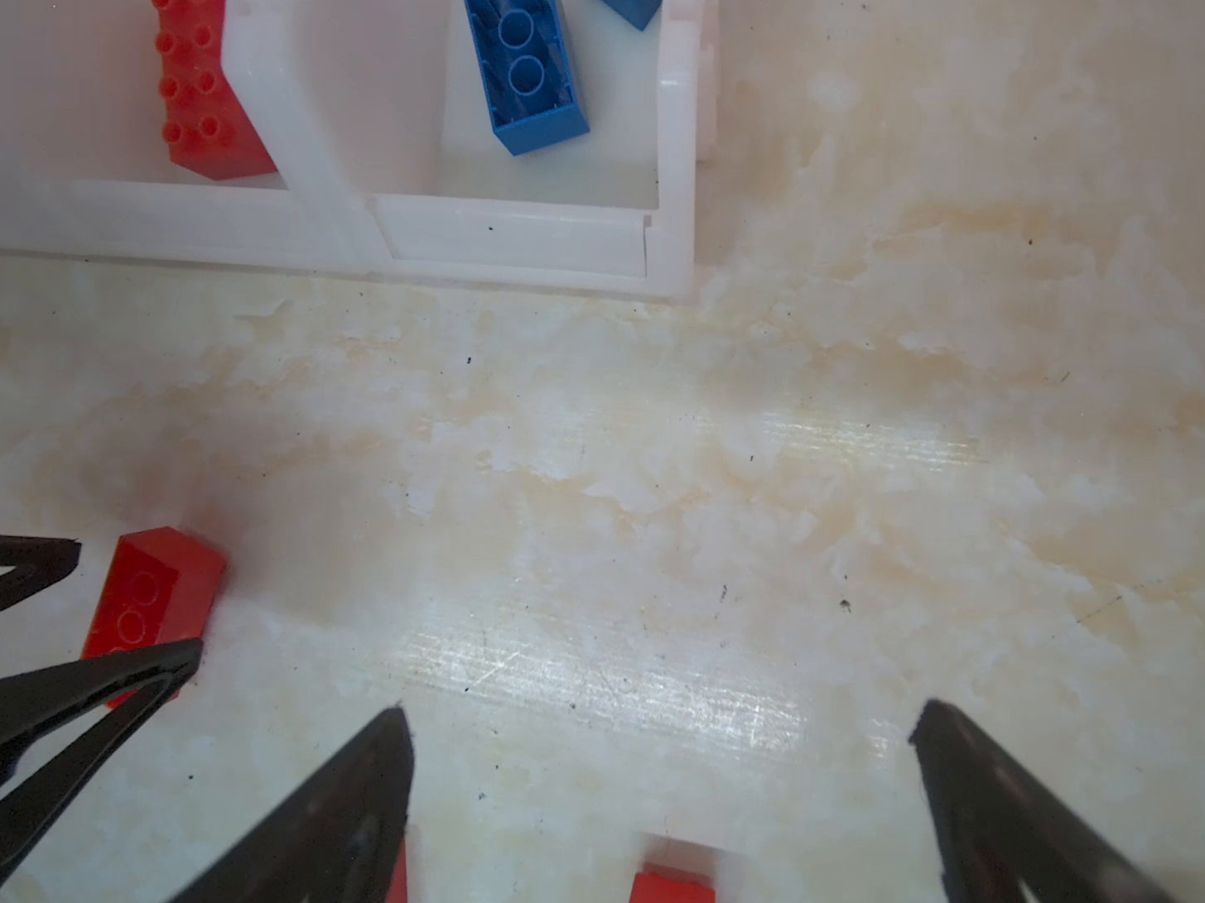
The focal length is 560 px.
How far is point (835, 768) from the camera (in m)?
0.211
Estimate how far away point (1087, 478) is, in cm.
19.8
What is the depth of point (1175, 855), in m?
0.196
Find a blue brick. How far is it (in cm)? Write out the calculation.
Position in the image: (516, 26)
Edge pixels: (481, 72), (570, 50)
Span in the image = √((570 − 481)² + (72 − 50)²) = 92 px
Real span ≈ 3.3 cm
Depth = focal length × real span / span in the image = 560 × 3.3 / 92 = 20.1 cm
